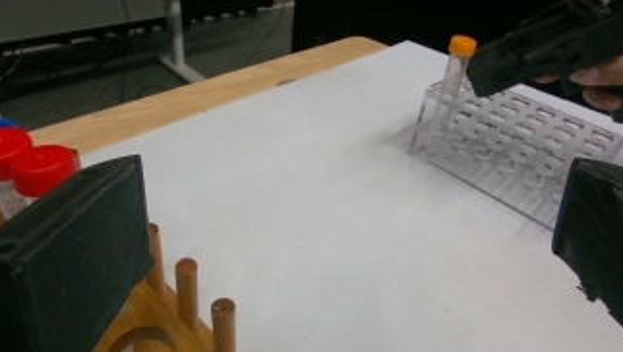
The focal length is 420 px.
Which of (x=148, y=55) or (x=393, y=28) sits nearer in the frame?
(x=393, y=28)

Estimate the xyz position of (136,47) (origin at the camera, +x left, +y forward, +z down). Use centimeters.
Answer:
(86.5, 204.2, -63.6)

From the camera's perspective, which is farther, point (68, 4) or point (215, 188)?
point (68, 4)

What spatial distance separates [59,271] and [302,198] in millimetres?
291

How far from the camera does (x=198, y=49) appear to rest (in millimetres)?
2114

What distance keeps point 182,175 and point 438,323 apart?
23.2 centimetres

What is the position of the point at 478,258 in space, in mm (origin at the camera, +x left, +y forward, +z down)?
(-126, 320, 62)

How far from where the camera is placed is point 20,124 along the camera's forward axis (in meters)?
1.454

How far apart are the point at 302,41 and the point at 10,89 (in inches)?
45.83

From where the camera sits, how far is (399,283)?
0.293m

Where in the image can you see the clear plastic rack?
[523, 142]

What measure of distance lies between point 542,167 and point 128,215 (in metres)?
0.338

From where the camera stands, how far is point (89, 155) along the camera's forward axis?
0.369 meters

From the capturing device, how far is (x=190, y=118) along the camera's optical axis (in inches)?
17.04

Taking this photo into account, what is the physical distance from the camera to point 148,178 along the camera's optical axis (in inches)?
13.87

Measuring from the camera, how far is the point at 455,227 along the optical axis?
344 mm

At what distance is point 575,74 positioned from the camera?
32.1cm

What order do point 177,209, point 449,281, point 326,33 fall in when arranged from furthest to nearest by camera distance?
point 326,33
point 177,209
point 449,281
